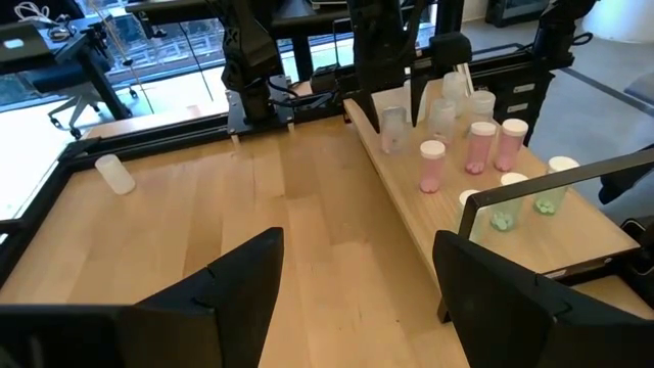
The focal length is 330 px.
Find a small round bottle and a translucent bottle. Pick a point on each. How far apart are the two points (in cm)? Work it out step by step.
Small round bottle: pixel (432, 147), depth ≈ 36.9 cm
Translucent bottle: pixel (482, 129), depth ≈ 37.7 cm
Gap in the image plane ≈ 6.4 cm
Depth gap = 37.7 − 36.9 = 0.8 cm
Total distance = √(gap in the image plane² + depth gap²) = √(6.4² + 0.8²) = 6.4 cm
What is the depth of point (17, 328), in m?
0.035
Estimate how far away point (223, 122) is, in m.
0.664
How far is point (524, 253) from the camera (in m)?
0.326
